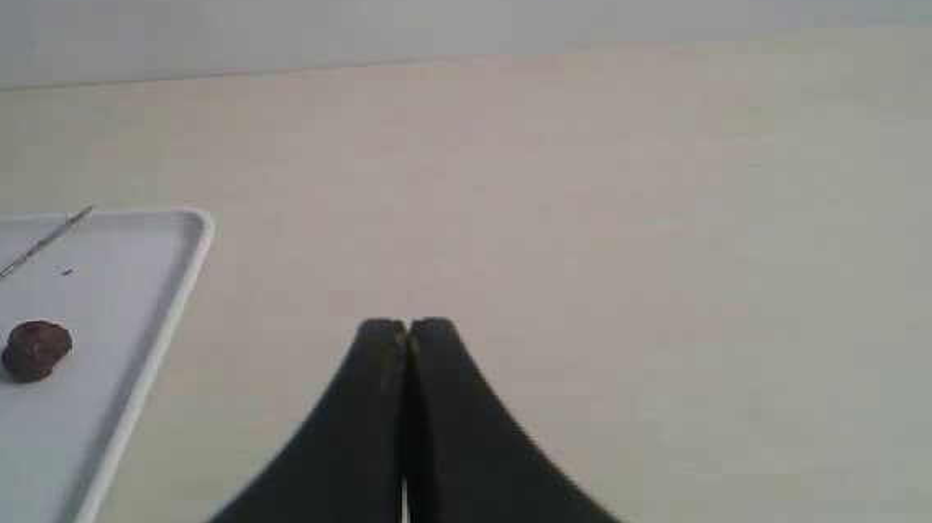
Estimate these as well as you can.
In a left-right flipped copy of this image, is the gripper to the left or right of the metal skewer at <15, 266>? Format: JSON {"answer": "left"}
Suppose the image were accidentally flipped top-to-bottom. On which side of centre would the metal skewer at <15, 266> then be, left or right? Format: JSON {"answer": "left"}
